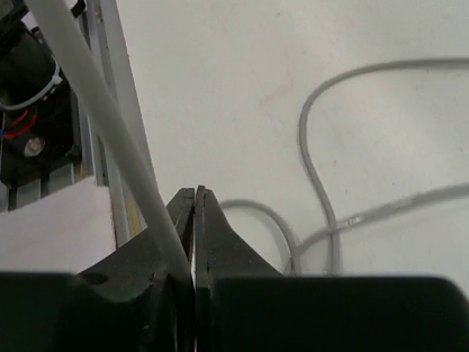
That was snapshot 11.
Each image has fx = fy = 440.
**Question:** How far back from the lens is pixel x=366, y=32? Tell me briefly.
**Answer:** The distance from the camera to pixel x=366, y=32 is 31.7 cm.

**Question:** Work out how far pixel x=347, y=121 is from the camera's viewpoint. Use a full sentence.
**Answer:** Seen from the camera, pixel x=347, y=121 lies at a depth of 28.2 cm.

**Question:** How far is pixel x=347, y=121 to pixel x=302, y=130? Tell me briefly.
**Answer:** From pixel x=347, y=121 to pixel x=302, y=130 it is 3.0 cm.

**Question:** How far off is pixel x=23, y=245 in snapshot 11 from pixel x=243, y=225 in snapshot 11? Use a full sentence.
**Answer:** A straight line from pixel x=243, y=225 in snapshot 11 to pixel x=23, y=245 in snapshot 11 would be 16.5 cm long.

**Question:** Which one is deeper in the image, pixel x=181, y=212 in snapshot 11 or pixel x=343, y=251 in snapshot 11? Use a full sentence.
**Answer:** Between pixel x=343, y=251 in snapshot 11 and pixel x=181, y=212 in snapshot 11, the more distant from the lens is pixel x=343, y=251 in snapshot 11.

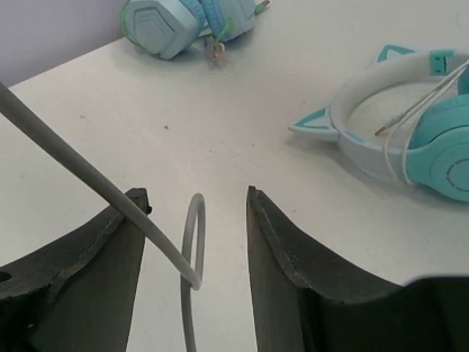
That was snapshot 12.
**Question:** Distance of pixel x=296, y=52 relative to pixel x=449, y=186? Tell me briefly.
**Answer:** The distance from pixel x=449, y=186 to pixel x=296, y=52 is 28.3 cm.

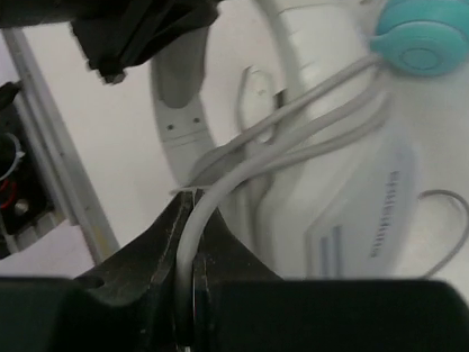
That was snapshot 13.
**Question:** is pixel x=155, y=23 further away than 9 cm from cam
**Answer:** yes

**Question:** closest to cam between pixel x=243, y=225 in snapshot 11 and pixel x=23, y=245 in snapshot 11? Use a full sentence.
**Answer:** Out of pixel x=243, y=225 in snapshot 11 and pixel x=23, y=245 in snapshot 11, closest to the camera is pixel x=243, y=225 in snapshot 11.

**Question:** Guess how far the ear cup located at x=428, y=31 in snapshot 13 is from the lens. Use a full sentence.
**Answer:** In camera coordinates, the ear cup located at x=428, y=31 in snapshot 13 has a depth of 36.0 cm.

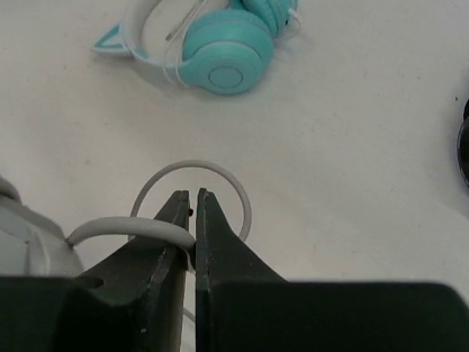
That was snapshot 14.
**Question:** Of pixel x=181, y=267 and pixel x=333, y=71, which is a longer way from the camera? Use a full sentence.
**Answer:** Of the two, pixel x=181, y=267 and pixel x=333, y=71, the farther is pixel x=333, y=71.

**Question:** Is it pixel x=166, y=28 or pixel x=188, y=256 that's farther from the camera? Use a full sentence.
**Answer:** Of pixel x=166, y=28 and pixel x=188, y=256, the more distant from the viewpoint is pixel x=166, y=28.

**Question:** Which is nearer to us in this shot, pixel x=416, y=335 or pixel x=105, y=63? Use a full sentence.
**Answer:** Out of pixel x=416, y=335 and pixel x=105, y=63, closest to the camera is pixel x=416, y=335.

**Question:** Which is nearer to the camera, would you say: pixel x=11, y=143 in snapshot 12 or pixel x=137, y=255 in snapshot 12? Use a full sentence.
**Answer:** Between pixel x=11, y=143 in snapshot 12 and pixel x=137, y=255 in snapshot 12, the one closer to the camera is pixel x=137, y=255 in snapshot 12.

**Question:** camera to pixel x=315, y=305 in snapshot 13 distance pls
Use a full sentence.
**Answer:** From the lens, pixel x=315, y=305 in snapshot 13 is about 3.3 cm away.

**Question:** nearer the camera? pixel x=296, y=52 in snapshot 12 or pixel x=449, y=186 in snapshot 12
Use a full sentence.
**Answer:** Of pixel x=296, y=52 in snapshot 12 and pixel x=449, y=186 in snapshot 12, the camera is closer to pixel x=449, y=186 in snapshot 12.

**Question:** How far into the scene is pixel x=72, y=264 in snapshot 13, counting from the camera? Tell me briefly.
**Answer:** Pixel x=72, y=264 in snapshot 13 is at a depth of 49.4 cm.

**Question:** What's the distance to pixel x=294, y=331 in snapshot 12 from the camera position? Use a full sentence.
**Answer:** From where the picture was taken, pixel x=294, y=331 in snapshot 12 is about 6.7 cm away.

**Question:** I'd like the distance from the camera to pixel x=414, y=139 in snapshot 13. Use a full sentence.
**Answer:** The distance from the camera to pixel x=414, y=139 in snapshot 13 is 41.2 cm.

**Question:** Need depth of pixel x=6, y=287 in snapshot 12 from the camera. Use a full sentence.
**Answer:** The range from the camera to pixel x=6, y=287 in snapshot 12 is 6.6 cm.

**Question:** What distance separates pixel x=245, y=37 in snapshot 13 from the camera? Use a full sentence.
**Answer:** Measured from the camera, pixel x=245, y=37 in snapshot 13 is 50.0 cm away.

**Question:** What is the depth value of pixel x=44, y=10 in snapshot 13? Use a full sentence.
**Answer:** The camera sees pixel x=44, y=10 in snapshot 13 at a depth of 16.2 cm.

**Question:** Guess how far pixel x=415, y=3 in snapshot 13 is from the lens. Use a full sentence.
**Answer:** The distance from the camera to pixel x=415, y=3 in snapshot 13 is 36.6 cm.

